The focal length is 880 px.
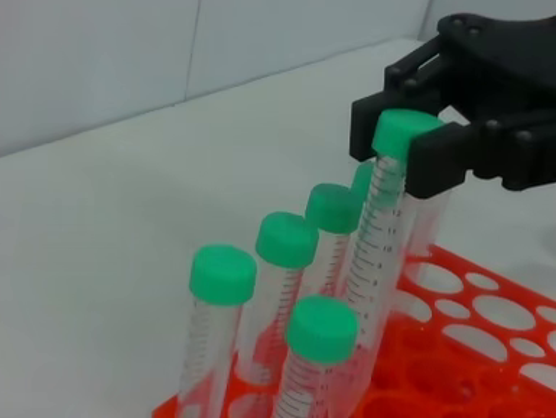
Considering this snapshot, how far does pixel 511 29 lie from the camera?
31.9 centimetres

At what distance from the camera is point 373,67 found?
86.6cm

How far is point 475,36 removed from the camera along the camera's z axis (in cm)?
31.6

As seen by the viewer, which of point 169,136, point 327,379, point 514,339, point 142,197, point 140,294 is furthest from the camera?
point 169,136

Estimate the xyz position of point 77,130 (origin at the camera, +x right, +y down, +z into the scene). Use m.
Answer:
(-0.141, -0.055, 0.614)

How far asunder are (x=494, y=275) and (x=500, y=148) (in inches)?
6.85

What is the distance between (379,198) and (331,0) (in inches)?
21.56

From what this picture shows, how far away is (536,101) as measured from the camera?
29.3 centimetres

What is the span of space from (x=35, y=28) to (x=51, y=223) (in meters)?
0.129

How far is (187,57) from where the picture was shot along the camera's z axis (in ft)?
2.236

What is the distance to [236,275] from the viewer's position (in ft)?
0.890

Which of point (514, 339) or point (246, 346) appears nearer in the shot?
point (246, 346)

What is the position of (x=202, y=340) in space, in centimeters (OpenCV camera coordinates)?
(-2.4, 4.3, 28.4)

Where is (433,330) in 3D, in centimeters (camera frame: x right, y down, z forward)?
(6.9, 5.4, 39.1)

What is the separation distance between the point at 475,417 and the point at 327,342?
0.114 meters

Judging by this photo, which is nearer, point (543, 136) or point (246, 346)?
point (543, 136)

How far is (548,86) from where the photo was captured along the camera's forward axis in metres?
0.287

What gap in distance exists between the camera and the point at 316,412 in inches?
10.90

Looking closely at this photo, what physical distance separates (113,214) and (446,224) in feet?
0.746

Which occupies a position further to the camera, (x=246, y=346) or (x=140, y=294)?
(x=140, y=294)

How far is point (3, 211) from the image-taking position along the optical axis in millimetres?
501

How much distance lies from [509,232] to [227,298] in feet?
1.248

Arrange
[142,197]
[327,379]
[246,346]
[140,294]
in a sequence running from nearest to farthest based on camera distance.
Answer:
1. [327,379]
2. [246,346]
3. [140,294]
4. [142,197]
